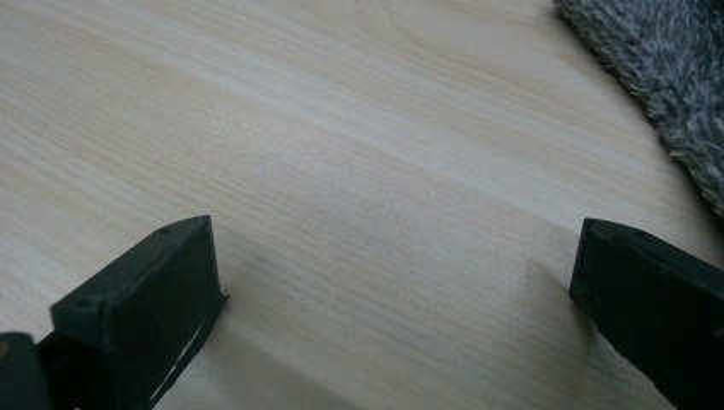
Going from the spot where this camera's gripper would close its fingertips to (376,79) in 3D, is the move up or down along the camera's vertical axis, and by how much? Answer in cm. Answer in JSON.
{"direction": "up", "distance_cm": 5.1}

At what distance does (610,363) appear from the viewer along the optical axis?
9.0 cm

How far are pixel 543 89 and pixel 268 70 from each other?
0.323 feet

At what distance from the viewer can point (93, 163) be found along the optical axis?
11.5 cm

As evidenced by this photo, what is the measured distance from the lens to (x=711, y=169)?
0.342ft

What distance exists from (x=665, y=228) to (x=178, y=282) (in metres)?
0.127

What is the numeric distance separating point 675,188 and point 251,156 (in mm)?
131

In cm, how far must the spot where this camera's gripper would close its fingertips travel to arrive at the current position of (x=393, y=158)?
2.2

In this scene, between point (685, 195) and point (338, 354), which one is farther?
point (685, 195)

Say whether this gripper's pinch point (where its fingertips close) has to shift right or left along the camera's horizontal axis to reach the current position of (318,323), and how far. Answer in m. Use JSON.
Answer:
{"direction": "left", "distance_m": 0.020}

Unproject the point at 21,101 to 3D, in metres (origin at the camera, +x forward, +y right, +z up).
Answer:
(0.127, -0.117, 0.035)

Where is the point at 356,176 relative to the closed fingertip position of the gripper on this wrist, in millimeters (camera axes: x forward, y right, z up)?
(1, -10, 15)

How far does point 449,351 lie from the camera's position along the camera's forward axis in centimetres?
9.1

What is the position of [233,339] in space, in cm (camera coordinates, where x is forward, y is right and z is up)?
(9.1, -3.2, -3.3)

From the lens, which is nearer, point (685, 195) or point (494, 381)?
point (494, 381)

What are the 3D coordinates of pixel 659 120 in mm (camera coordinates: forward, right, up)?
(120, 98, 28)

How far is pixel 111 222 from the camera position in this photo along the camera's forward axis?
4.17 inches

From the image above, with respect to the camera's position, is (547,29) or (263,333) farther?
(547,29)

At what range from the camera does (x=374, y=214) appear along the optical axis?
10.8cm

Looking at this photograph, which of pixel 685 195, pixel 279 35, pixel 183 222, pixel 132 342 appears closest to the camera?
pixel 132 342

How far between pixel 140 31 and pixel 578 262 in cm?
16.8

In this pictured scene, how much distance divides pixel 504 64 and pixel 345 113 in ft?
0.206

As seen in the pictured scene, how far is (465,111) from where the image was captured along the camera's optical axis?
126 millimetres

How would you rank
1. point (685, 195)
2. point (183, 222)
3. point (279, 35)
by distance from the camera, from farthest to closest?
point (279, 35) → point (685, 195) → point (183, 222)

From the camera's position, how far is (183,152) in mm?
117

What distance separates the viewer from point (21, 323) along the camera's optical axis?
0.093 metres

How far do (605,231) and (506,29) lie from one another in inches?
4.01
